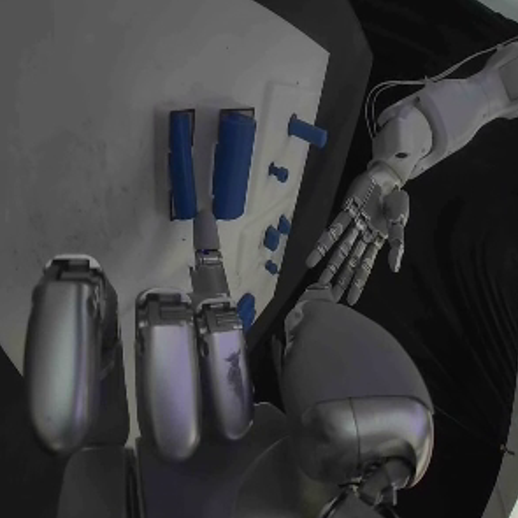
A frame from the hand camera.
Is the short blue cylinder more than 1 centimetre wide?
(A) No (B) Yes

(B)

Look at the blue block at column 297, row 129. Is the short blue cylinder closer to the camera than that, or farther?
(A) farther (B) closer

(B)

